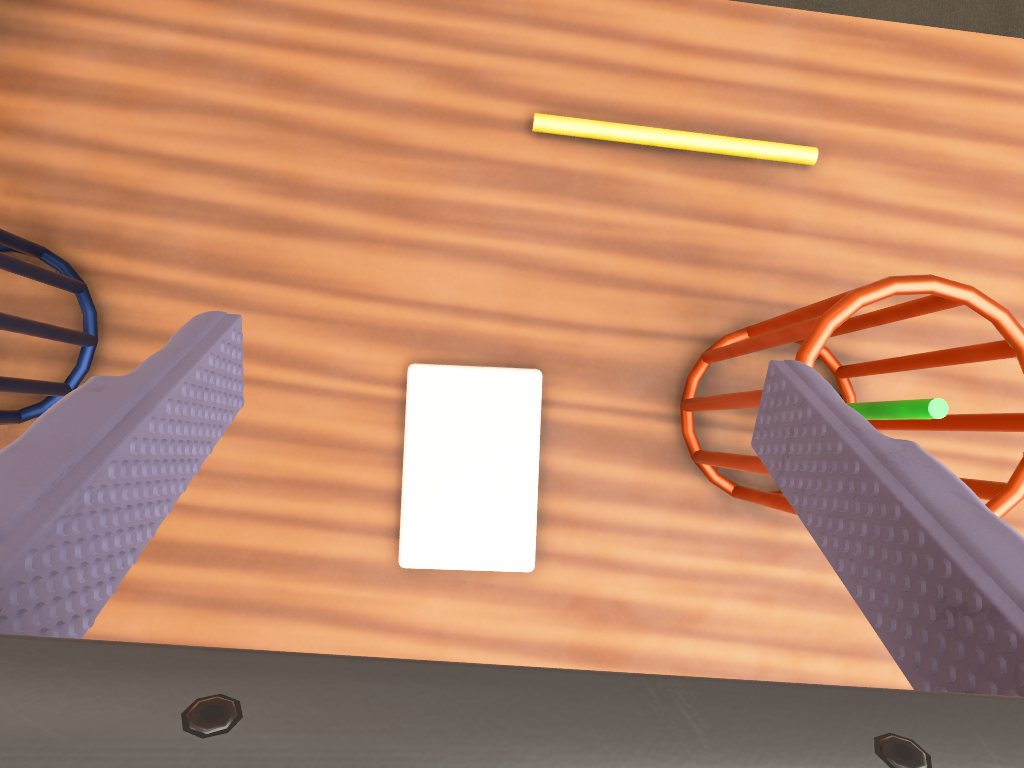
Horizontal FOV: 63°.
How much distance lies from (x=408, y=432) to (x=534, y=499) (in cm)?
6.3

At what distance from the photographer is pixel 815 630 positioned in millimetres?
377

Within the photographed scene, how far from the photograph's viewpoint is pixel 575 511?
0.374m

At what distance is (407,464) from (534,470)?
5.6 cm

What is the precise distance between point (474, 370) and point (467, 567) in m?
0.086

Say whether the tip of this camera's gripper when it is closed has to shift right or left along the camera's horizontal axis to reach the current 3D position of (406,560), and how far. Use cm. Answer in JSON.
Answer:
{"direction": "left", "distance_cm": 4.4}

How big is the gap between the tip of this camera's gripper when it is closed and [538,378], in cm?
16.3

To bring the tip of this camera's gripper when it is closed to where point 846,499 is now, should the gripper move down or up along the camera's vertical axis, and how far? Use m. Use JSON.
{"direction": "down", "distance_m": 0.023}

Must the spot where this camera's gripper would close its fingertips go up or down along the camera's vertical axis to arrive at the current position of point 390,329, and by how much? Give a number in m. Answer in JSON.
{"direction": "up", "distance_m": 0.024}

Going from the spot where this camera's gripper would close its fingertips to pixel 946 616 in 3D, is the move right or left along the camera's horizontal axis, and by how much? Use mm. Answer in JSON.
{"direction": "right", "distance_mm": 66}

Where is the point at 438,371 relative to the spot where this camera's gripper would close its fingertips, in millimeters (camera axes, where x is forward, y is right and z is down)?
(160, -31, -5)

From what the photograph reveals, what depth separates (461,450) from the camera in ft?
1.205

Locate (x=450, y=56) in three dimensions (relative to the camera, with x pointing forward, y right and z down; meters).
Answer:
(0.382, -0.028, -0.149)

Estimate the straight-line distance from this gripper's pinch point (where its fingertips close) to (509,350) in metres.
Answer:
0.169

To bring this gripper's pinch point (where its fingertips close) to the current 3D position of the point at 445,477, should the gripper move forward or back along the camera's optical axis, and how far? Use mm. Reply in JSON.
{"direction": "forward", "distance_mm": 158}

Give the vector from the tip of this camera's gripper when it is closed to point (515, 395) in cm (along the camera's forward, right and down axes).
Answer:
(16.1, 0.3, 0.6)

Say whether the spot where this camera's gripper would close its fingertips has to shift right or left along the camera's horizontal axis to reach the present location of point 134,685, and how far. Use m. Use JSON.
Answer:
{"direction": "left", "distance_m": 0.030}

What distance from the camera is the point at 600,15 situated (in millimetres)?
386

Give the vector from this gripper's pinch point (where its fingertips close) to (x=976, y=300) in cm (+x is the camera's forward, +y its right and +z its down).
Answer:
(4.3, 14.1, -2.5)

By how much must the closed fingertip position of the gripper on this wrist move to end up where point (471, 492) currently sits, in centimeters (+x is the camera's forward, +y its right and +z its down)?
(15.8, -1.6, 4.8)
